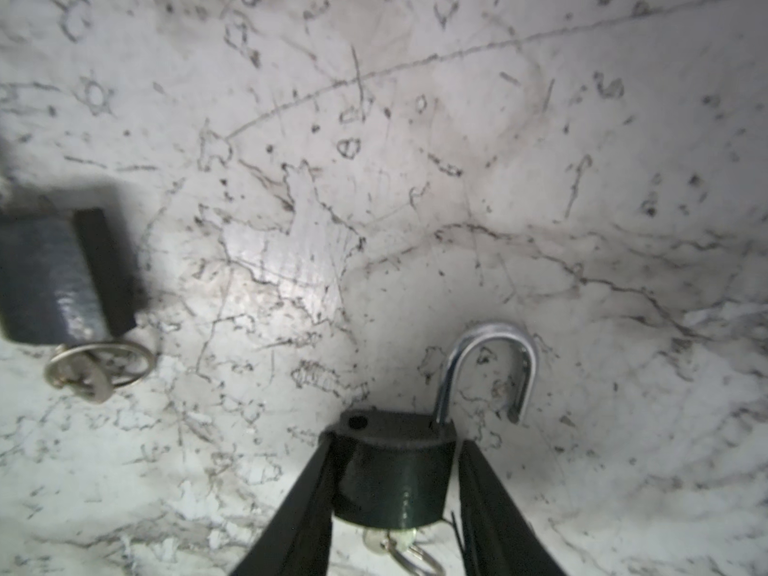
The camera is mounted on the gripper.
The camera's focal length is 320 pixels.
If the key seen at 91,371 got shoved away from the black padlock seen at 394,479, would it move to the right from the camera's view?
no
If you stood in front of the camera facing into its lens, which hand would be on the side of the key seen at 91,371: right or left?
right
